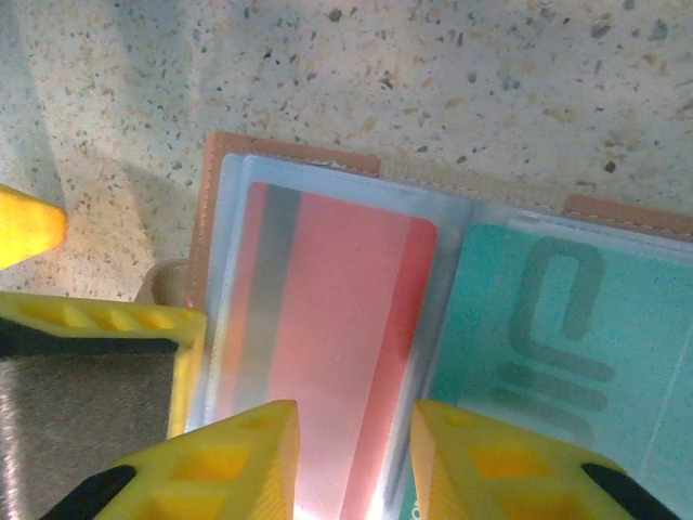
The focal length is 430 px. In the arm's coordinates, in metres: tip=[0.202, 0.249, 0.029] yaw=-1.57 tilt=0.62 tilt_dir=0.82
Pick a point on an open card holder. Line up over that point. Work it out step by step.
Open card holder: pixel (287, 152)
Where the gripper would land: (374, 405)
Gap right in the picture ≈ -0.031 m
Gap up in the picture ≈ 0.065 m
Picture right, in the arm's axes = (cos(yaw), sin(yaw)) = (cos(-1.57), sin(-1.57)) = (0.001, -1.000)
Picture up, in the arm's axes = (-sin(yaw), cos(yaw)) = (1.000, 0.001)
Move = gap right · picture right + gap up · picture up = -0.031 · (0.001, -1.000) + 0.065 · (1.000, 0.001) = (0.065, 0.031) m
New position = tip + move = (0.202, 0.249) + (0.065, 0.031) = (0.267, 0.280) m
Distance to move = √(0.065² + 0.031²) = 0.072 m
Already lined up (within 0.02 m)? 0.072 ≥ 0.02, so no
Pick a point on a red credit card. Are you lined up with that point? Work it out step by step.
Red credit card: pixel (325, 314)
Where the gripper would land: (374, 405)
Gap right in the picture ≈ -0.013 m
Gap up in the picture ≈ 0.021 m
Picture right, in the arm's axes = (cos(yaw), sin(yaw)) = (cos(-1.57), sin(-1.57)) = (0.001, -1.000)
Picture up, in the arm's axes = (-sin(yaw), cos(yaw)) = (1.000, 0.001)
Move = gap right · picture right + gap up · picture up = -0.013 · (0.001, -1.000) + 0.021 · (1.000, 0.001) = (0.021, 0.013) m
New position = tip + move = (0.202, 0.249) + (0.021, 0.013) = (0.223, 0.262) m
Distance to move = √(0.021² + 0.013²) = 0.025 m
Lined up (within 0.02 m)? 0.025 ≥ 0.02, so no
